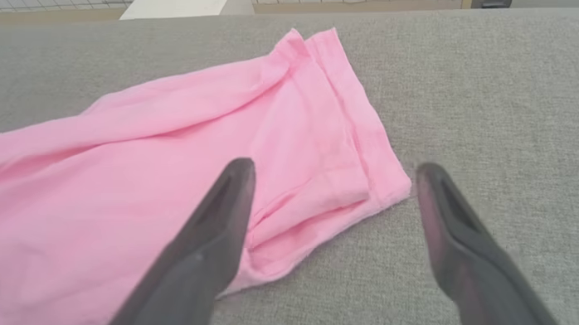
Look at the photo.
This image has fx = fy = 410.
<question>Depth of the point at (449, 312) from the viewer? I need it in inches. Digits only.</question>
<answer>6.9</answer>
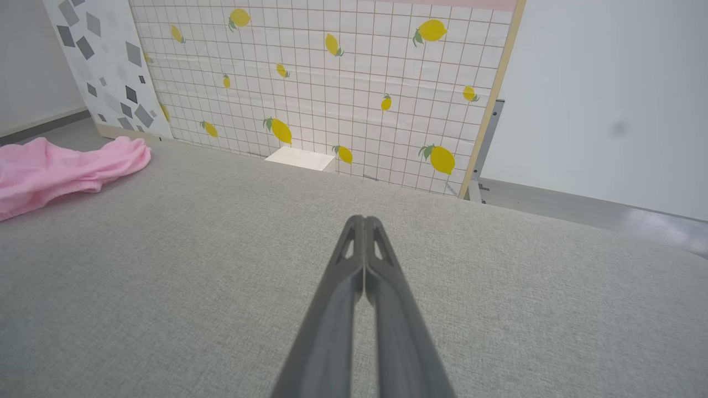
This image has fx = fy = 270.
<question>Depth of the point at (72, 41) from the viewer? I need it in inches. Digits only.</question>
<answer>42.0</answer>
